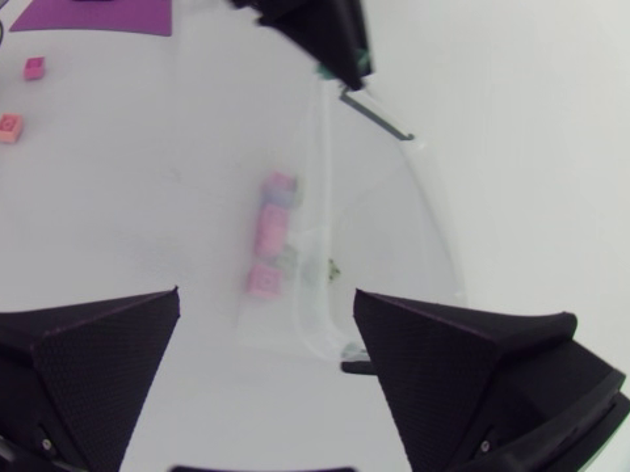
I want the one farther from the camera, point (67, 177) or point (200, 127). point (200, 127)
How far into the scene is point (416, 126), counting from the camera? 0.697 m
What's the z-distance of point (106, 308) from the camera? 0.057 m
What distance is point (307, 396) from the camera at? 0.316 m
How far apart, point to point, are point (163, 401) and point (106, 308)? 0.236 m
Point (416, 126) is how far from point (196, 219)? 0.604 m
